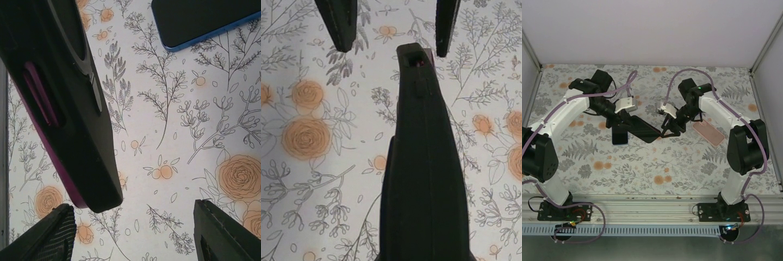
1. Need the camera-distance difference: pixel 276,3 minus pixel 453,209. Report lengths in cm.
27.3 centimetres.
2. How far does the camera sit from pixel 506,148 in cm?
32.6 centimetres.
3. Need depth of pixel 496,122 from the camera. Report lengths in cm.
33.5 centimetres.
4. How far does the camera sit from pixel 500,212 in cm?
30.1 centimetres.
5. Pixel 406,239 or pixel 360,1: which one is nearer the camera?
Pixel 406,239.
